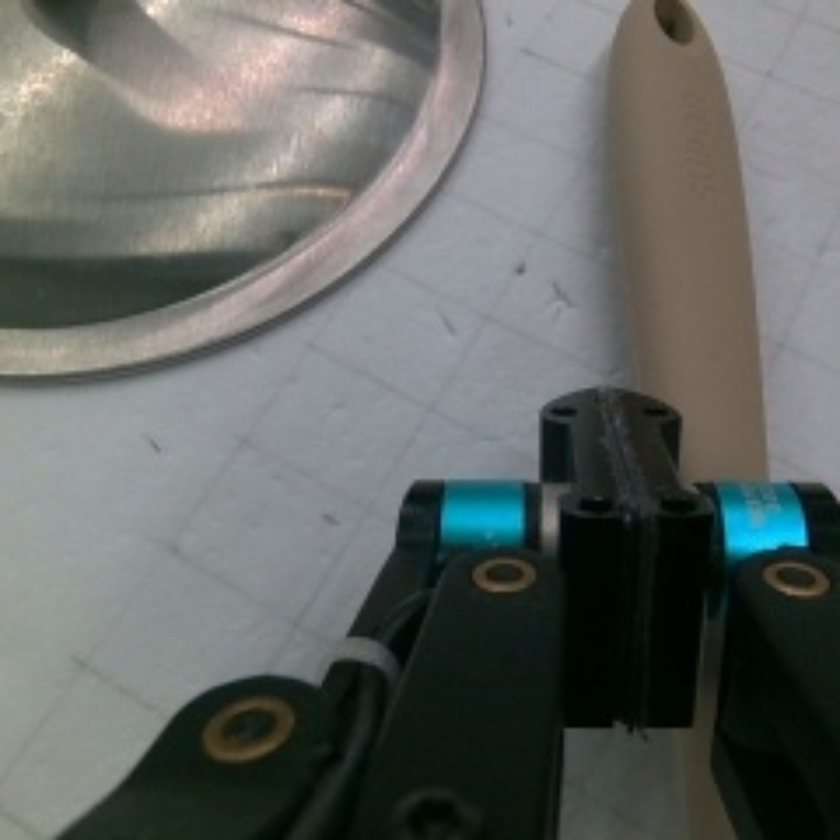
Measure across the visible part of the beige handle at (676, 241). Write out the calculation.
True size ~ 1.9 cm
Edges: (622, 247), (747, 234)
Size in the image = sqrt((747 - 622)**2 + (247 - 234)**2) = 126 px
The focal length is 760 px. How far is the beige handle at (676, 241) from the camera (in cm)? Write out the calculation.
Depth = focal length * true size / size in the image = 760 * 1.9 / 126 = 11.5 cm
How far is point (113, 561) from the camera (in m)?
0.114
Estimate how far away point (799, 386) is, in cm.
13.0
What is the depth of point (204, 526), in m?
0.117
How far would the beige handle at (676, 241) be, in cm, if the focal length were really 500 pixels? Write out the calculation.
Depth = focal length * true size / size in the image = 500 * 1.9 / 126 = 7.5 cm
